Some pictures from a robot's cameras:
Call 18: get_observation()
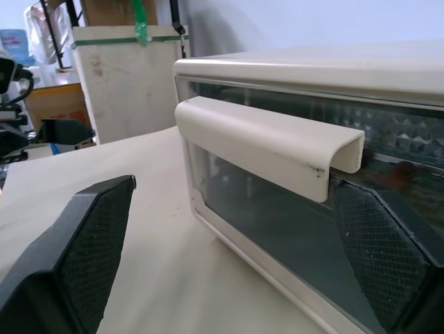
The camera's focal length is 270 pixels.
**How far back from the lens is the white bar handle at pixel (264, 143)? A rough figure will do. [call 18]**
12 centimetres.

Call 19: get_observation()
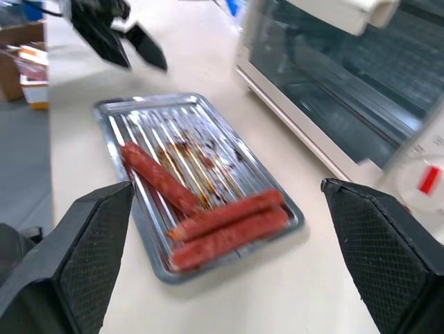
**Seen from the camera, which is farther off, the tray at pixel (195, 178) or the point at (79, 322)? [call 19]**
the tray at pixel (195, 178)

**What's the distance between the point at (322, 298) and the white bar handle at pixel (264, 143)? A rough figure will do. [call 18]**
Just about 14 centimetres.

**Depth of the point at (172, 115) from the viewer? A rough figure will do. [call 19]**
About 36 centimetres from the camera.

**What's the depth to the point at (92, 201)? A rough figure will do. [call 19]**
It's about 8 centimetres away.

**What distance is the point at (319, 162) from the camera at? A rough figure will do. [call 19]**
About 36 centimetres from the camera.

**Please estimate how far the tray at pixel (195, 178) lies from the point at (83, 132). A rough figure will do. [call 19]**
approx 15 centimetres

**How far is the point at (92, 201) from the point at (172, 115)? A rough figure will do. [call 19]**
approx 30 centimetres

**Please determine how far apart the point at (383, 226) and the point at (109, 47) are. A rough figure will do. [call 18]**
I'd say 103 centimetres.

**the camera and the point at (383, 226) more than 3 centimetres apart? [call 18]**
yes

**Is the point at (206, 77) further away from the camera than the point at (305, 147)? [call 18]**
yes

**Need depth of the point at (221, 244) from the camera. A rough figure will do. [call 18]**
31 centimetres, roughly.

